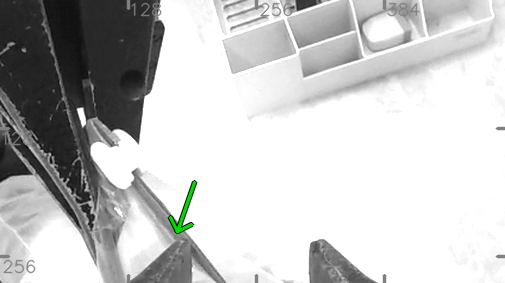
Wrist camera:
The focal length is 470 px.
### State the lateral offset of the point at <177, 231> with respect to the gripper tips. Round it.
left by 2 cm

